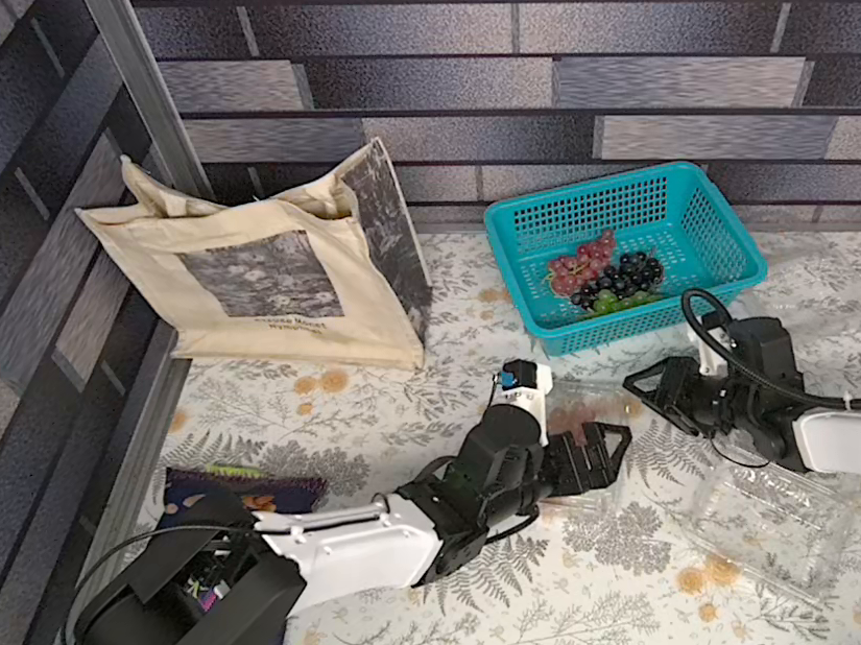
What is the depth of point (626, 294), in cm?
110.8
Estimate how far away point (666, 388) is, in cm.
88.1
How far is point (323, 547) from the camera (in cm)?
52.7
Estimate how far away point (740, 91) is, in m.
1.092
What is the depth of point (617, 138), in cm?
114.8
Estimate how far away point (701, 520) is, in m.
0.923
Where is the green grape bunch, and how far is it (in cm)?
(605, 303), 108.3 cm
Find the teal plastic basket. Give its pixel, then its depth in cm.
(587, 264), 114.7 cm
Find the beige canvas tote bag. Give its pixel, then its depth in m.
(334, 269), 0.948 m
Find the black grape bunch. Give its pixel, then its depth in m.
(632, 271), 1.128 m
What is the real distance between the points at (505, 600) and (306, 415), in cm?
36.7
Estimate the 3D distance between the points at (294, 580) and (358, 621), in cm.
43.6
